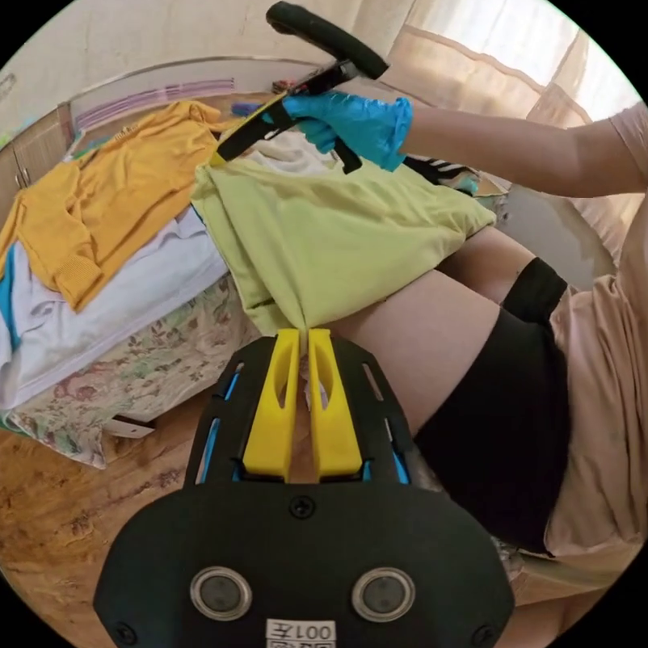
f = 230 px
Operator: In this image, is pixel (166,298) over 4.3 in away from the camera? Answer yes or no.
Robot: yes
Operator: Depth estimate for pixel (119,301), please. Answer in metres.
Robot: 0.188
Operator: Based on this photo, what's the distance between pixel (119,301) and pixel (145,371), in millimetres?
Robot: 133
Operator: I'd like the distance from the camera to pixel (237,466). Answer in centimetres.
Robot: 5.8
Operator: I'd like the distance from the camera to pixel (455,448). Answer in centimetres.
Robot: 18.3
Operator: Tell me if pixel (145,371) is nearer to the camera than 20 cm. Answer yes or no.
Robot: no
